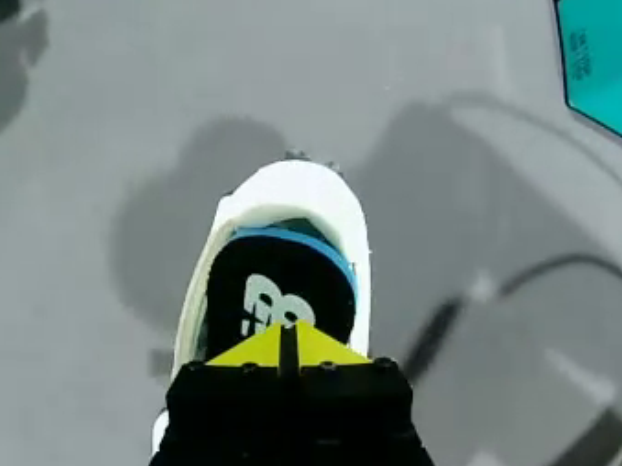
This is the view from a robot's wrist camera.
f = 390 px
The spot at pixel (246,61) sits 24.6 cm from the camera.
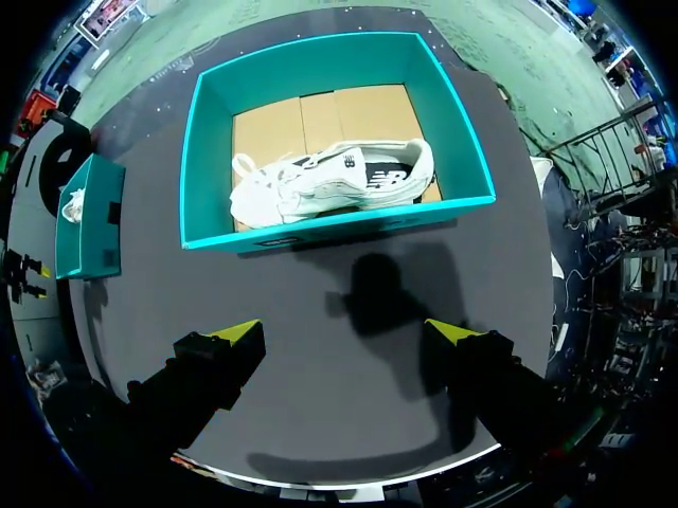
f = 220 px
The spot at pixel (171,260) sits 35.7 cm from the camera.
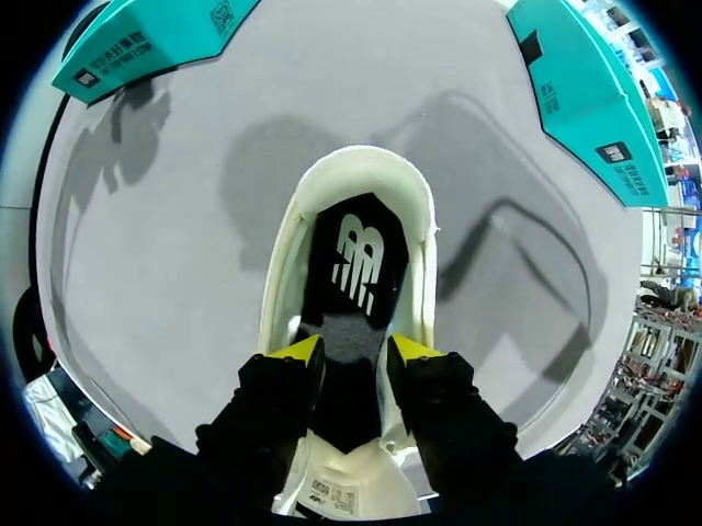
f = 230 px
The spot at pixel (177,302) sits 17.2 cm from the camera.
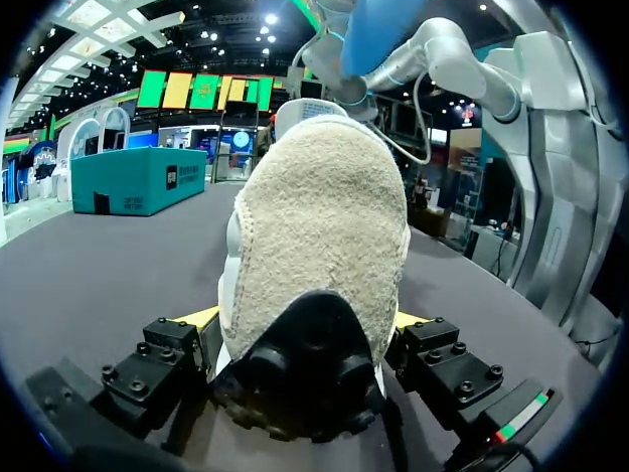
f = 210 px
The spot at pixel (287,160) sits 6.6 cm from the camera.
